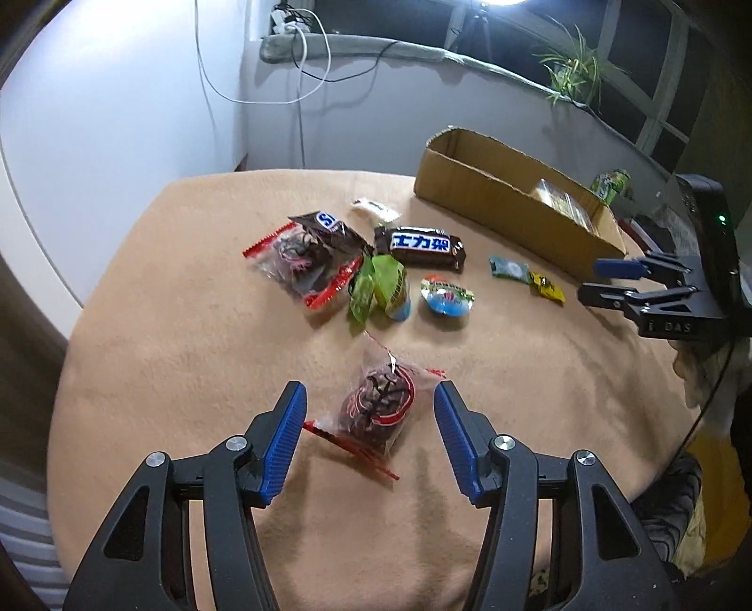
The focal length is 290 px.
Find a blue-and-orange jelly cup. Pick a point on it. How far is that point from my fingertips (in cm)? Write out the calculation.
Where the fingertips would meet: pixel (370, 387), depth ≈ 13.1 cm
Blue-and-orange jelly cup: pixel (447, 295), depth ≈ 20.0 cm
Forward = object depth − fingertip depth = 20.0 − 13.1 = 6.9 cm
Right of the fingertips ≈ 5.4 cm
Down from the fingertips ≈ -4.7 cm
Distance = √(forward² + right² + down²) = √(6.9² + 5.4² + (-4.7)²) = 9.9 cm
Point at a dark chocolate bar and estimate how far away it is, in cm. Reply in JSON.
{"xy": [425, 245], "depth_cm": 23.2}
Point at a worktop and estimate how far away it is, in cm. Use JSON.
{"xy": [187, 376], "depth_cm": 15.5}
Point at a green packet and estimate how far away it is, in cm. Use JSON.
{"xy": [380, 289], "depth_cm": 18.2}
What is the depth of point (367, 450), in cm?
13.1
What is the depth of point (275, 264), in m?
0.212
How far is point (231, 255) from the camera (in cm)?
22.2
